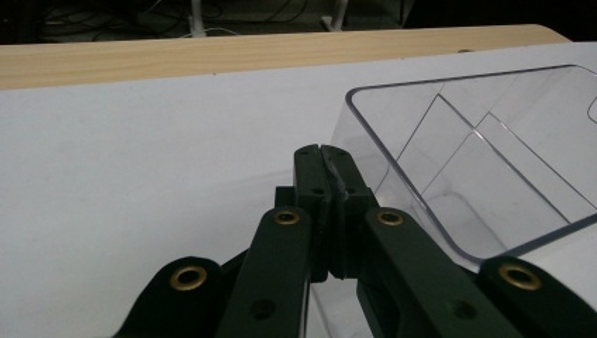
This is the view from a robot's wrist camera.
Operator: Can you tell how far the surface at 264,65 is from the camera?
A. 30.9 cm
B. 14.2 cm
C. 6.5 cm
D. 67.1 cm
Robot: A. 30.9 cm
Operator: Give the depth of the surface at 185,193 relative to the camera.
A. 18.1 cm
B. 9.1 cm
C. 2.3 cm
D. 4.6 cm
Robot: A. 18.1 cm
Operator: How much further away from here is the surface at 249,166 than the surface at 368,196?
A. 22.3 cm
B. 12.0 cm
Robot: B. 12.0 cm
Operator: Which is the far one, the surface at 535,49 or the surface at 463,220?
A. the surface at 535,49
B. the surface at 463,220
Robot: A. the surface at 535,49
Operator: Give me the depth of the surface at 16,266.
A. 14.1 cm
B. 23.3 cm
Robot: A. 14.1 cm
